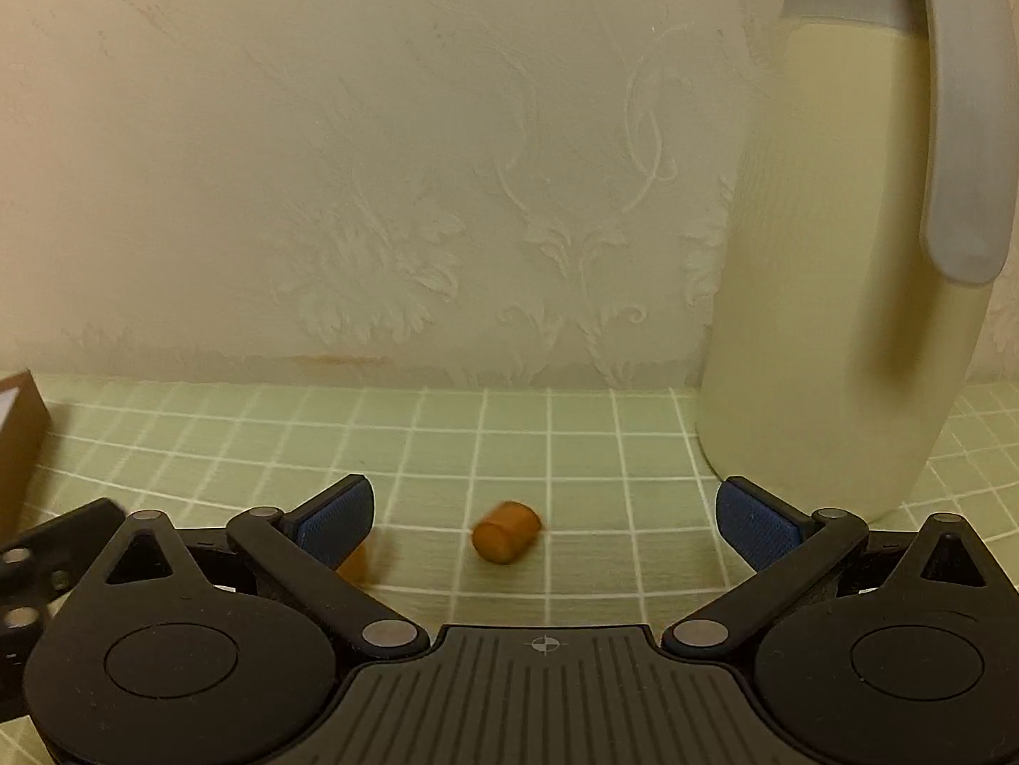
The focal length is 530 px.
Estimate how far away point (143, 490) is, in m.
0.232
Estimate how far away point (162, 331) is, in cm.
33.1
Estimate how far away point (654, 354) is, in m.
0.339
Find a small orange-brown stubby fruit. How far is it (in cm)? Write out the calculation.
Location: (508, 534)
Edges: (478, 556), (535, 511)
Span in the image = sqrt((535 - 478)^2 + (556 - 511)^2) = 73 px
Actual span ≈ 3.2 cm
Distance = focal length * actual span / span in the image = 530 * 3.2 / 73 = 23.2 cm
